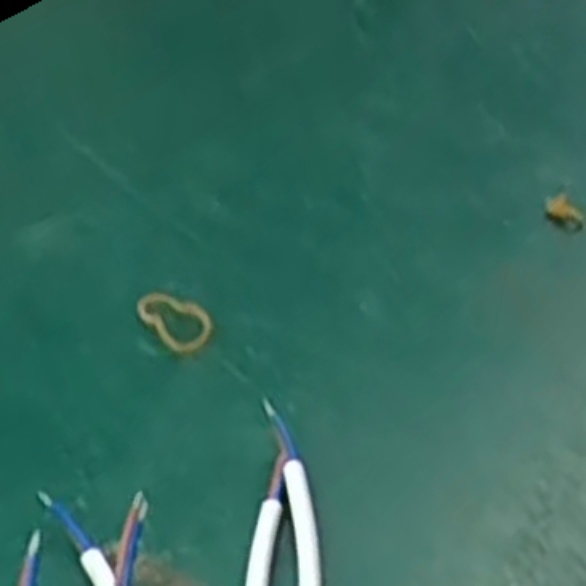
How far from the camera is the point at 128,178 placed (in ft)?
1.78

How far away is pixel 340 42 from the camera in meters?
0.65

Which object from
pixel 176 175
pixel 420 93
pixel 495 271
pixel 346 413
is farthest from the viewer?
pixel 420 93

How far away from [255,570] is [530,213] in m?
0.22

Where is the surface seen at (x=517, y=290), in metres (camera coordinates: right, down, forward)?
(0.086, -0.001, 0.448)

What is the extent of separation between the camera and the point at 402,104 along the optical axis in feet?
1.93

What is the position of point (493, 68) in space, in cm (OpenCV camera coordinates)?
(10.5, -11.8, 61.8)

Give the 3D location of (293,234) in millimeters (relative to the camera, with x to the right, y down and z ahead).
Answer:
(1, -24, 491)

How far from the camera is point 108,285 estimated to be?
0.47 meters

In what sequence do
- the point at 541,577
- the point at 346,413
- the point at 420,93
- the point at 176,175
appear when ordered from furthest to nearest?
the point at 420,93
the point at 176,175
the point at 346,413
the point at 541,577

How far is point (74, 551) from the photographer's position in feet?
1.14

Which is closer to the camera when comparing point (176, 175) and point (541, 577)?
point (541, 577)

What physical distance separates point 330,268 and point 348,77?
0.18m

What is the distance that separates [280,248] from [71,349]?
95 mm

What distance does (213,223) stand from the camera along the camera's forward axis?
19.74 inches

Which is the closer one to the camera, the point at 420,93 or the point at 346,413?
the point at 346,413

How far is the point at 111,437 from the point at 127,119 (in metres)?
0.24

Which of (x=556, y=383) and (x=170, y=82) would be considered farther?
(x=170, y=82)

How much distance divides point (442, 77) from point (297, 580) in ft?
1.14

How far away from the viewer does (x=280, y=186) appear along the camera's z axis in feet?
1.73

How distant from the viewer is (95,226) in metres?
0.51

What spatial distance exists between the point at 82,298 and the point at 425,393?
14.1 centimetres

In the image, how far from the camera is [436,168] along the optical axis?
0.53 meters
